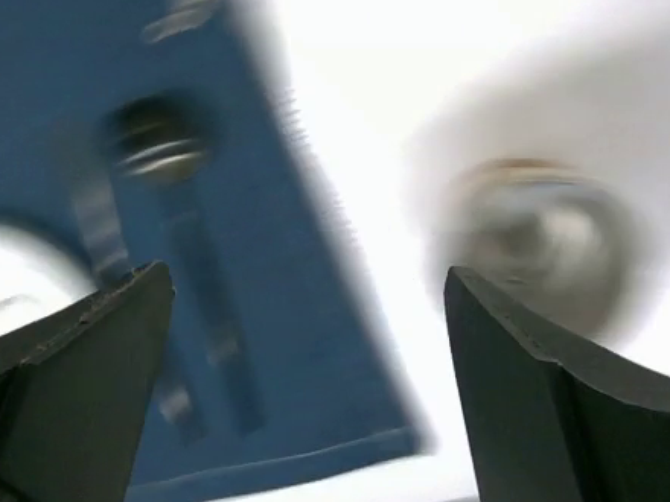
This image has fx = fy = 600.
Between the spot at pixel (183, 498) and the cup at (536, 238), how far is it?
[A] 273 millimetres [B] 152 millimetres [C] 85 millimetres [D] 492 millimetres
A
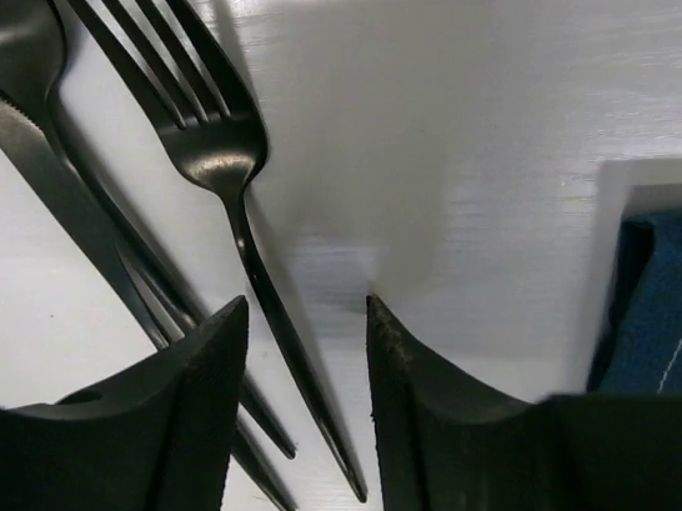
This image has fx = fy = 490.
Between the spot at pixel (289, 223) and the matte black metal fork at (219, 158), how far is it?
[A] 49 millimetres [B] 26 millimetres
B
